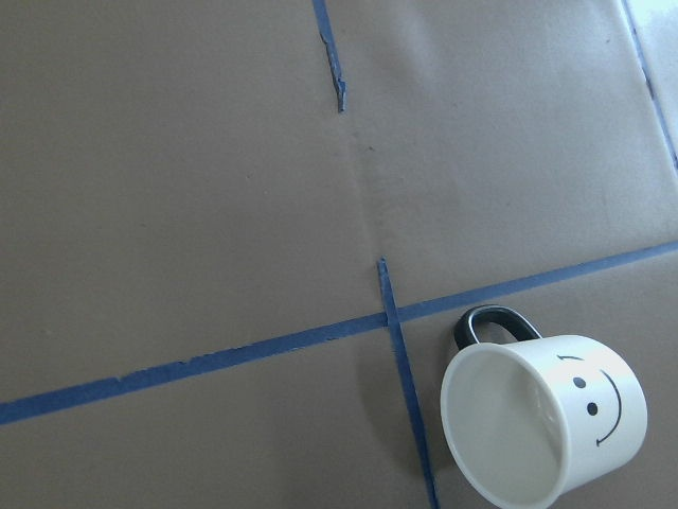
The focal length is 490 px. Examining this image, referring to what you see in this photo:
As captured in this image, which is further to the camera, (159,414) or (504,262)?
(504,262)

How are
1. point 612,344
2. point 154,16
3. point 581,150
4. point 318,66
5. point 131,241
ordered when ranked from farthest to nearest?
point 581,150 > point 612,344 > point 318,66 > point 154,16 > point 131,241

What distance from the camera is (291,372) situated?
0.287 metres

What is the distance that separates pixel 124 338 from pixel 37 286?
0.048 metres

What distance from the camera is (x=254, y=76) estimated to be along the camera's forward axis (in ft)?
1.041

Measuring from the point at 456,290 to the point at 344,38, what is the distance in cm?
19.9

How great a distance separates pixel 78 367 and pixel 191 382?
0.055 metres

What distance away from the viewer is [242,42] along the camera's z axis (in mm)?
319

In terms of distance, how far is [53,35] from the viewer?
0.877 feet

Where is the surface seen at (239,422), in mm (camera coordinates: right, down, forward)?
(-54, 91, 268)

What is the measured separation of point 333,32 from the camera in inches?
13.91

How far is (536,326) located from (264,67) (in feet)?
0.908

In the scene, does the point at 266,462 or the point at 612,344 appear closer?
the point at 266,462

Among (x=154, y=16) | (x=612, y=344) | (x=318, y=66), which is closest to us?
(x=154, y=16)

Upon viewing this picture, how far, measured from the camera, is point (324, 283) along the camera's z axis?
309 millimetres

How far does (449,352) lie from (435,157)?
0.475 feet

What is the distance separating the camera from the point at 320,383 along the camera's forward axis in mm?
294

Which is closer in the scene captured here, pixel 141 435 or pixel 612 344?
pixel 141 435

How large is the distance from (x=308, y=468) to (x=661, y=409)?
33.7cm

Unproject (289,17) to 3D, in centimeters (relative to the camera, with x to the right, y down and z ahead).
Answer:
(-3.4, -16.5, 33.9)

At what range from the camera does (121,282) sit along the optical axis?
25.7 centimetres

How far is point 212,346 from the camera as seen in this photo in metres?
0.270

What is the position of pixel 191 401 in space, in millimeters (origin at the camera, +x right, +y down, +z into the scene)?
(-78, 76, 259)
